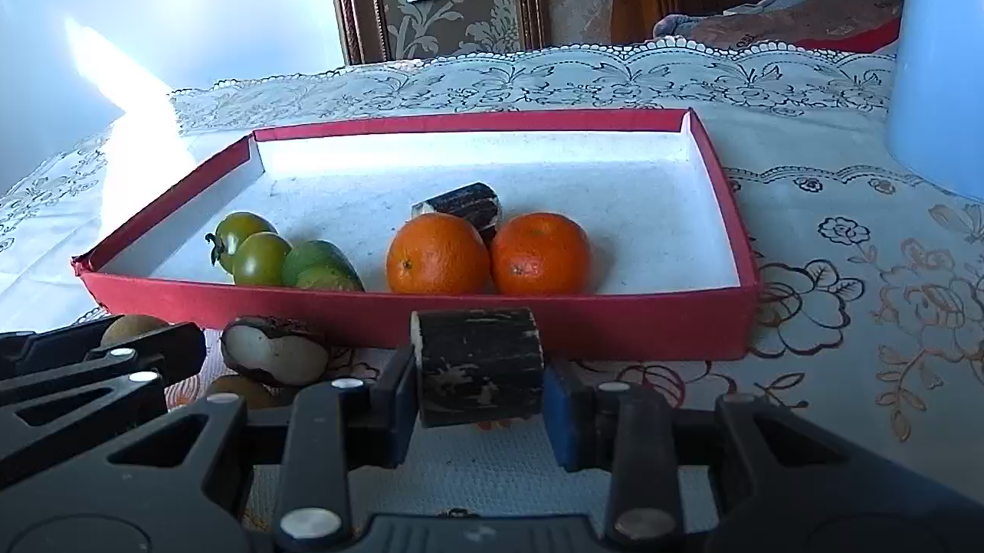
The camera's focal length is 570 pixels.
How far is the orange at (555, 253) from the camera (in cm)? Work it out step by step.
Actual size ~ 4.0 cm
Endpoints: (491, 253), (591, 253)
Size in pixels = 591 - 491 = 100 px
Depth = focal length * actual size / size in pixels = 570 * 4.0 / 100 = 22.8 cm
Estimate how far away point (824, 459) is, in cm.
6.5
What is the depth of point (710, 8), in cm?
121.1
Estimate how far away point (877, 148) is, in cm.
33.8
